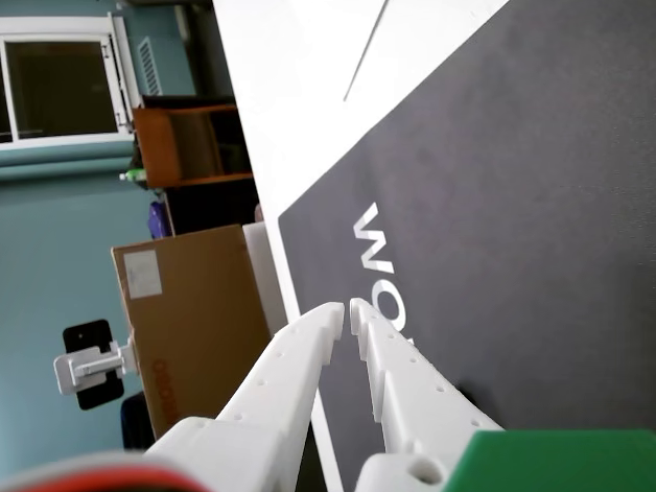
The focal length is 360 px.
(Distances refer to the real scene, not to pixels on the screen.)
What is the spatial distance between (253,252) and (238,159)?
1833 millimetres

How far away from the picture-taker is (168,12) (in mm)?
3225

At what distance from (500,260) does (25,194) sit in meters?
3.14

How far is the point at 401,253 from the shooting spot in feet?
0.74

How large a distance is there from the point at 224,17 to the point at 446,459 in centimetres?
57.1

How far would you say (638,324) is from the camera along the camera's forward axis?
0.12m

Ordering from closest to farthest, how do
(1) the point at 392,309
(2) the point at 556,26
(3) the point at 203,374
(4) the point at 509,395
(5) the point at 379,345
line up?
(5) the point at 379,345
(2) the point at 556,26
(4) the point at 509,395
(1) the point at 392,309
(3) the point at 203,374

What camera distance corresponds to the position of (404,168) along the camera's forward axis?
0.21m

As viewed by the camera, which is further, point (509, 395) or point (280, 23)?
point (280, 23)

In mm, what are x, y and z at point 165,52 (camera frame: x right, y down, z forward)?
(-1408, -1676, 3151)

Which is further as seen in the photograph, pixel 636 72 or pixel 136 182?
pixel 136 182

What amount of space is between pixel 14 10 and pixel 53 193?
162.4cm

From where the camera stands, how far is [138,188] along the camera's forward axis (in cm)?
272.4

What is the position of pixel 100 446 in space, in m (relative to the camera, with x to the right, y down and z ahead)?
(-1.517, 1.341, 2.385)

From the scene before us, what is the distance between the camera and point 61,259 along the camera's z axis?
2.46 meters

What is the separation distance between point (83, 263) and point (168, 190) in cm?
104.0

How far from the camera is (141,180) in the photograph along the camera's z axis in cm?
212.2

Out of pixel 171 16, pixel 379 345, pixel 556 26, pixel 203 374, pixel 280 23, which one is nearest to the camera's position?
pixel 379 345

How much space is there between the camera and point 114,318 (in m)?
2.54

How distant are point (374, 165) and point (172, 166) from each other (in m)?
2.08

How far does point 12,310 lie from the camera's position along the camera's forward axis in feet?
7.56

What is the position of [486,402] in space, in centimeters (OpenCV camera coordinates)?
(7.9, 7.8, 18.1)
